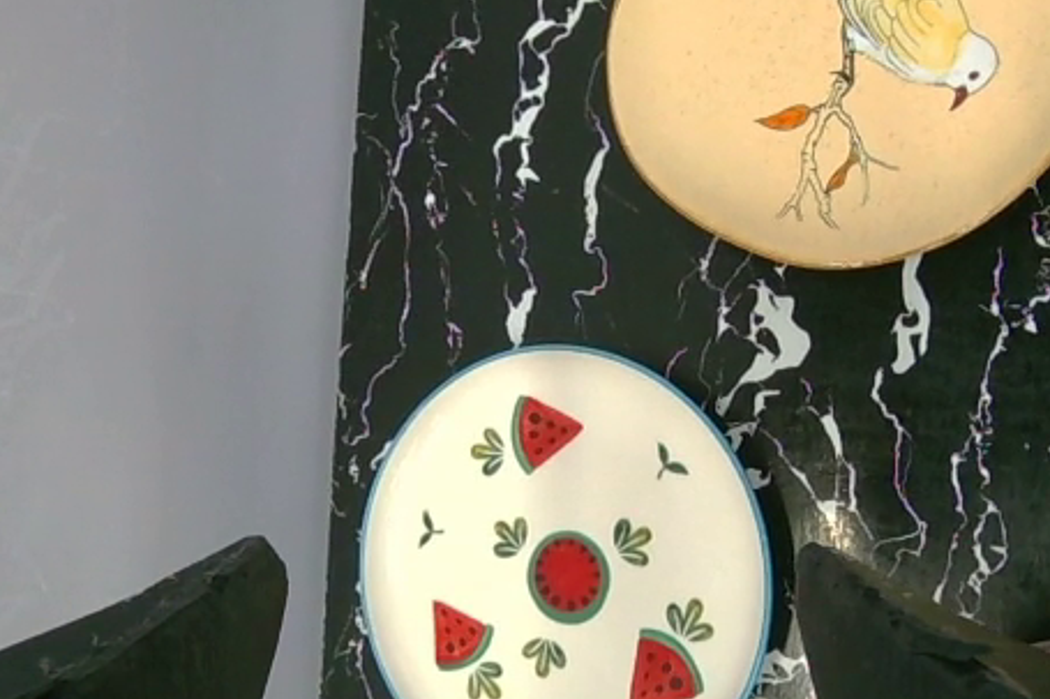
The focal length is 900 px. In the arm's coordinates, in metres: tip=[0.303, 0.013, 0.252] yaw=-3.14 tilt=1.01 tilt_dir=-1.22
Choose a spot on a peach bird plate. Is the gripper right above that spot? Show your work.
Peach bird plate: pixel (852, 65)
Going straight down, the gripper lands at: (824, 522)
Gap right in the picture ≈ 0.013 m
Gap up in the picture ≈ 0.182 m
Picture right, in the arm's axes = (cos(yaw), sin(yaw)) = (cos(-3.14), sin(-3.14)) = (-1.000, -0.002)
Picture up, in the arm's axes = (-sin(yaw), cos(yaw)) = (0.002, -1.000)
Move = gap right × picture right + gap up × picture up = 0.013 × (-1.000, -0.002) + 0.182 × (0.002, -1.000) = (-0.013, -0.182) m
Target = tip + move = (0.303, 0.013) + (-0.013, -0.182) = (0.290, -0.169) m
Length of the move = √((-0.013)² + (-0.182)²) = 0.182 m
Lined up (within 0.02 m)? 0.182 ≥ 0.02, so no
